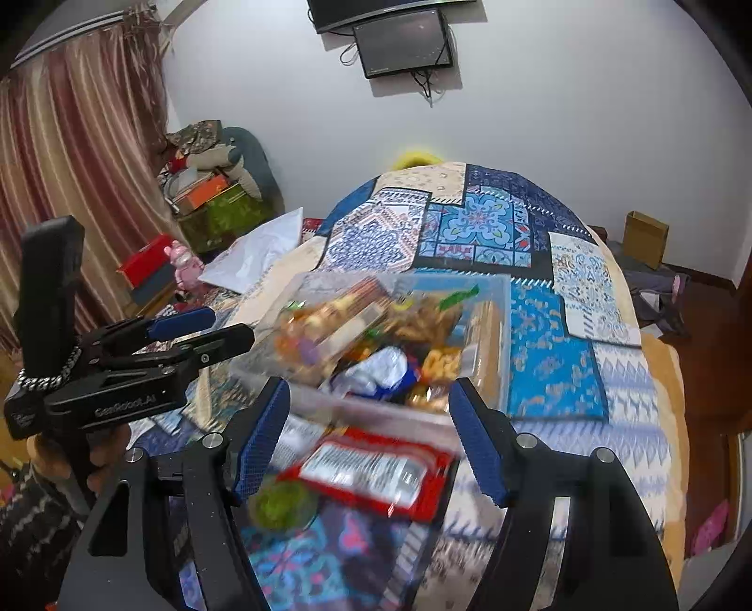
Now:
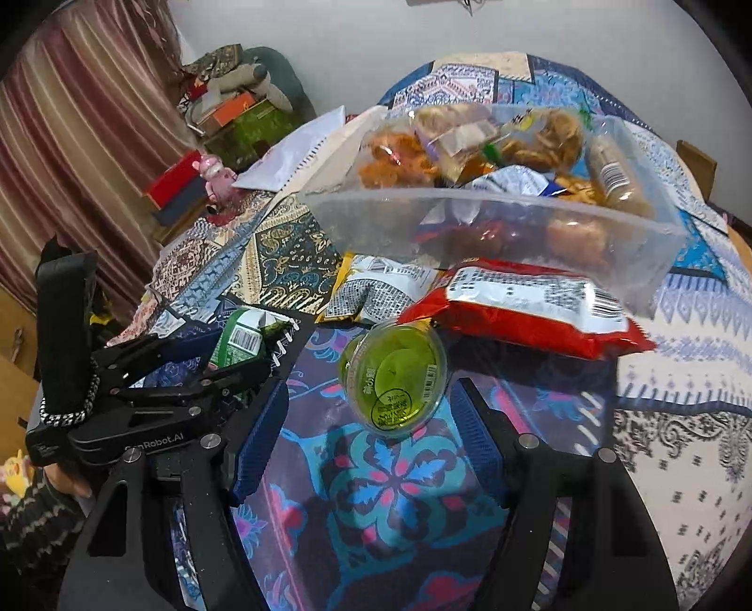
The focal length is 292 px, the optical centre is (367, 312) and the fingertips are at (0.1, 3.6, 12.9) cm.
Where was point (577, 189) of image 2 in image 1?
[445, 362]
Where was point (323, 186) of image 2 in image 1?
[250, 356]
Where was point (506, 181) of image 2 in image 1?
[373, 370]
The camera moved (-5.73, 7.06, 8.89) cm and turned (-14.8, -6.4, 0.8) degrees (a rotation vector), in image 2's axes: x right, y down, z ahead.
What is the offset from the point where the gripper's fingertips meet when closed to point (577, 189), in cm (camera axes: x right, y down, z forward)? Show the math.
Same point in image 1: (445, 362)
Lens distortion: too large to triangulate
Estimated depth ≈ 16.1 cm
Right of the camera ≈ 15.7 cm
Down from the camera ≈ -9.2 cm
Offset = (right, down, depth) - fingertips = (15.7, -9.2, 16.1) - (0.1, 3.6, 12.9) = (15.6, -12.8, 3.2) cm
Between the fingers? no
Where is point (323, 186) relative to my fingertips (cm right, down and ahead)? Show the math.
Same point in image 1: (250, 356)
Lens distortion: too large to triangulate
Estimated depth ≈ 21.0 cm
Right of the camera ≈ -3.4 cm
Down from the camera ≈ -9.7 cm
Offset = (right, down, depth) - fingertips = (-3.4, -9.7, 21.0) - (0.1, 3.6, 12.9) = (-3.5, -13.3, 8.1) cm
Between the fingers? no
